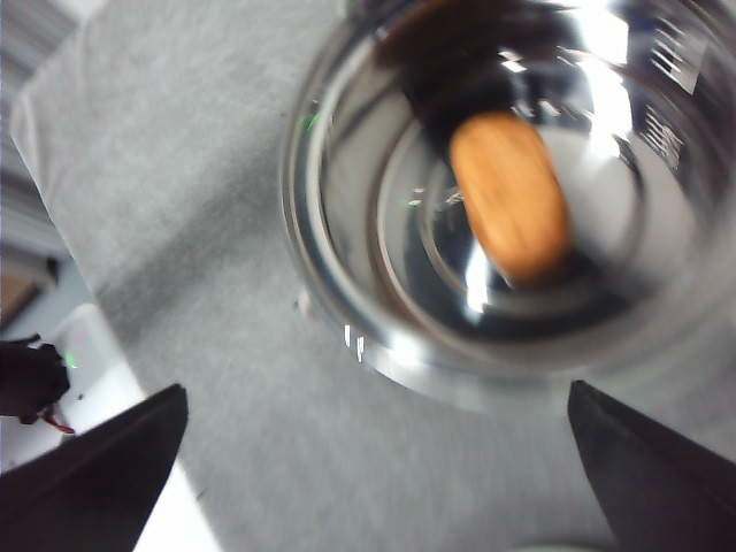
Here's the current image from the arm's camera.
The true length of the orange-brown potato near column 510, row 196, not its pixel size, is 10cm.
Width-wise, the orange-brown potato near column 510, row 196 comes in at 5cm.
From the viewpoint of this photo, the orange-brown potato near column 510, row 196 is 27cm away.
